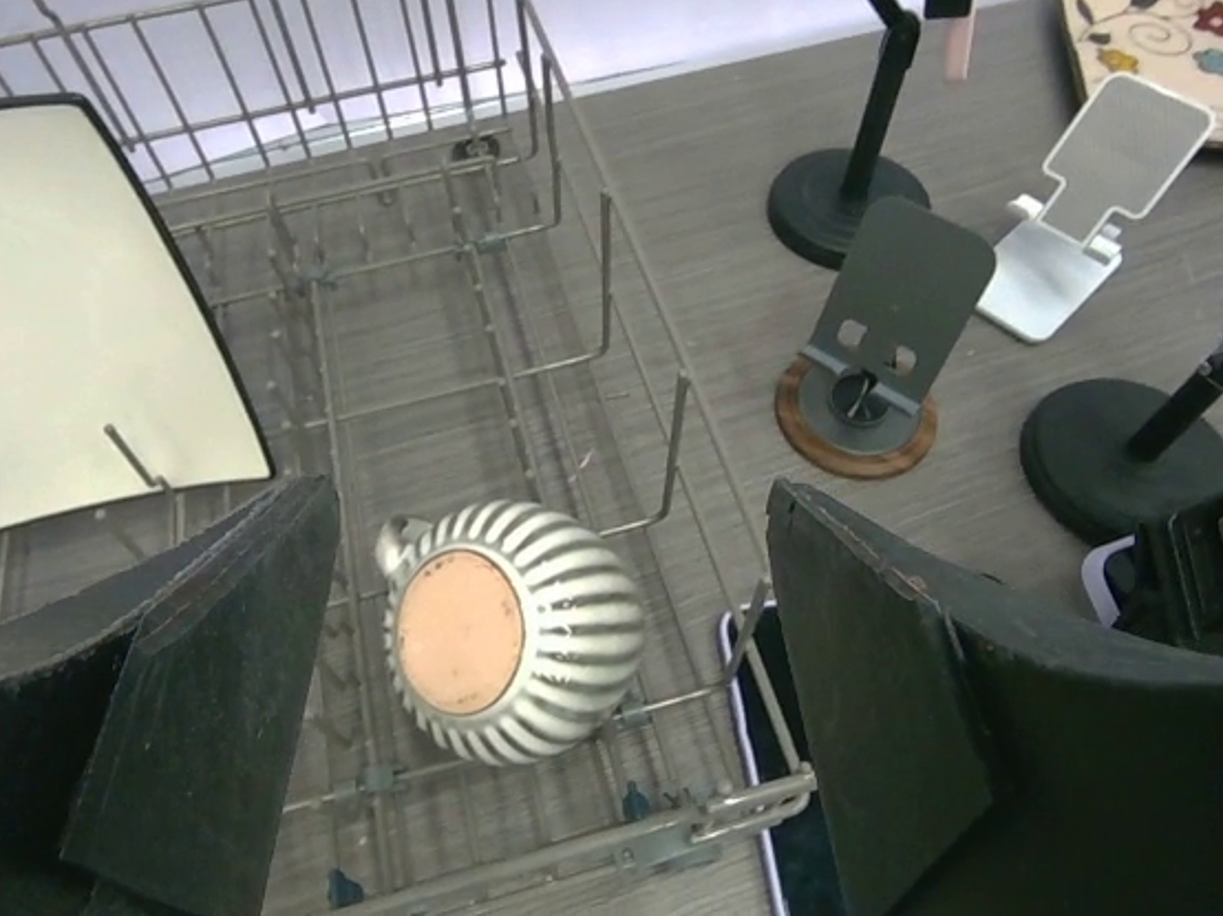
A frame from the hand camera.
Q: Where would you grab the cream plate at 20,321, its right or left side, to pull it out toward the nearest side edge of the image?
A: Left
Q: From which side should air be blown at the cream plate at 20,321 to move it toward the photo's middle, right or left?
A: Left
